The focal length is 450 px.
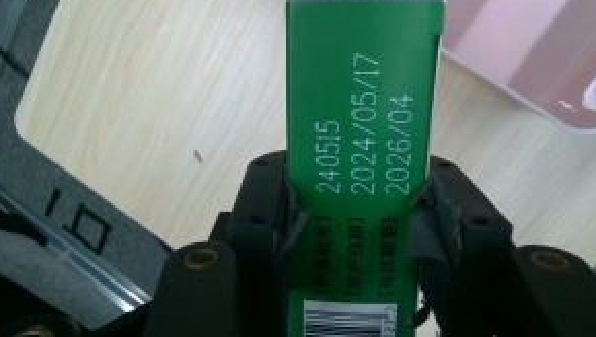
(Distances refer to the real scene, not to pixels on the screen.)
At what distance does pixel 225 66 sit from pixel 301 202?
38.4cm

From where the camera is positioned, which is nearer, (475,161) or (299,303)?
(299,303)

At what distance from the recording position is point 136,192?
51.4 cm

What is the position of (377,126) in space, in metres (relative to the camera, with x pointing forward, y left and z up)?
(0.090, -0.016, 0.008)

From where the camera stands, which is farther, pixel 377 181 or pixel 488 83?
pixel 488 83

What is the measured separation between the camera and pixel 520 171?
405 millimetres

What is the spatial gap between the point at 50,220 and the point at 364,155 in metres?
1.49

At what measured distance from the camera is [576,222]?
0.40 m

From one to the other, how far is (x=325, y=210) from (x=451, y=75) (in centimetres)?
34.8

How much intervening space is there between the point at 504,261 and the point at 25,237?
160.0 centimetres

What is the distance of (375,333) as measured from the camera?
0.10 m

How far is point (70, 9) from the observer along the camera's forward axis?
48.5 cm

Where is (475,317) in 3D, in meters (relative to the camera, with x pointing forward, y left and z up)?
(0.078, -0.032, -0.026)

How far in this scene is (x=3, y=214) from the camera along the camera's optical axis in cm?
135.6

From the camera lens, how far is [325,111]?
0.09m

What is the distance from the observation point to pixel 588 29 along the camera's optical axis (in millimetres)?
323

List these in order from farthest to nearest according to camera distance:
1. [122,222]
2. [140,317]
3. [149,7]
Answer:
1. [122,222]
2. [149,7]
3. [140,317]

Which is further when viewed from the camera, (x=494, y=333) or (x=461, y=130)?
(x=461, y=130)

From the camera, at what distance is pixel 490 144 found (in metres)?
0.41

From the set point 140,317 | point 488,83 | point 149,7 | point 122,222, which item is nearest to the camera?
point 140,317

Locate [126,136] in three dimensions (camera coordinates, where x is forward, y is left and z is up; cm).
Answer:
(50.2, 19.1, 3.6)

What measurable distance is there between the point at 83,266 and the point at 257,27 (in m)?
1.20

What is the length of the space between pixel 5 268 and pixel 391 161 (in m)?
1.68
